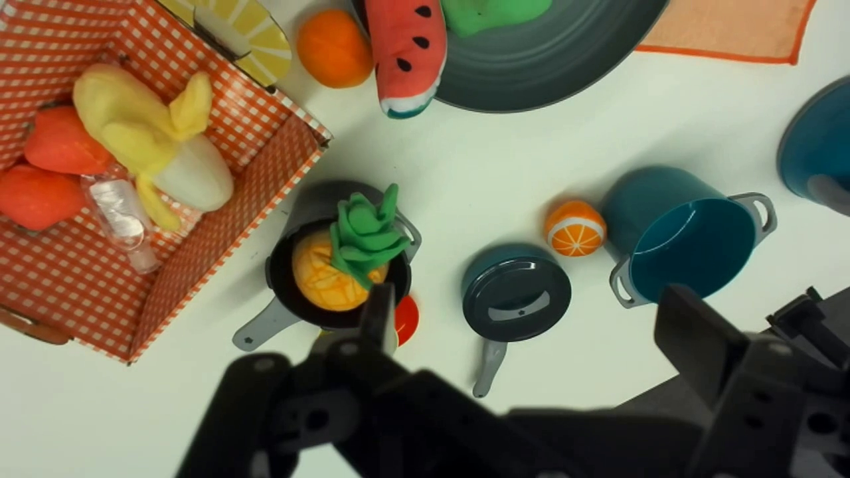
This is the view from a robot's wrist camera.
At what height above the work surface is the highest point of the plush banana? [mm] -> 75 mm
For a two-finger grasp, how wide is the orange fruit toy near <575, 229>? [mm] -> 53 mm
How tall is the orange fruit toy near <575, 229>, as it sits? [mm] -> 40 mm
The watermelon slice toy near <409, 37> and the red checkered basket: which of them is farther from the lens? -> the red checkered basket
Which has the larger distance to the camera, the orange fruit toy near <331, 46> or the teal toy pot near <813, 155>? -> the teal toy pot
